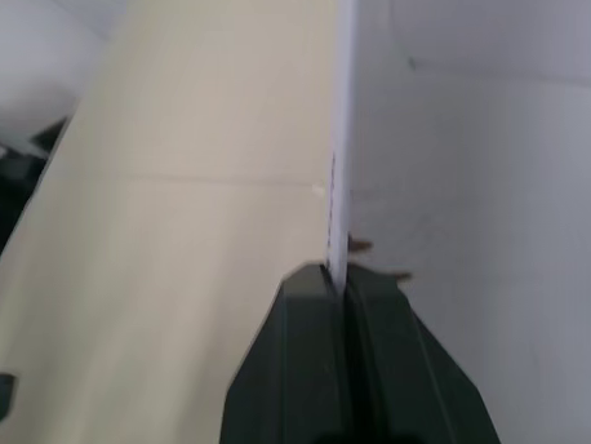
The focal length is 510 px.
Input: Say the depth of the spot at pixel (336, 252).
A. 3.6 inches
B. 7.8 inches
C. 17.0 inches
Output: A.
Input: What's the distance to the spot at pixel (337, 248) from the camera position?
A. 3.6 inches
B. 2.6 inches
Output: A.
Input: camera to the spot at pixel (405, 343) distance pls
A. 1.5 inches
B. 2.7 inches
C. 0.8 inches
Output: B.
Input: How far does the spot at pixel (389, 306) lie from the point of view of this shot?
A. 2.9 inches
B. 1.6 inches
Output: A.
